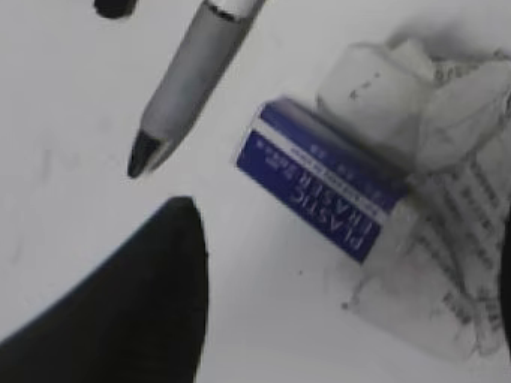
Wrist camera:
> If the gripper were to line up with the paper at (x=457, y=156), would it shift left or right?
right
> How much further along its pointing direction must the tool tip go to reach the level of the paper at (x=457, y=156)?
4.6 centimeters
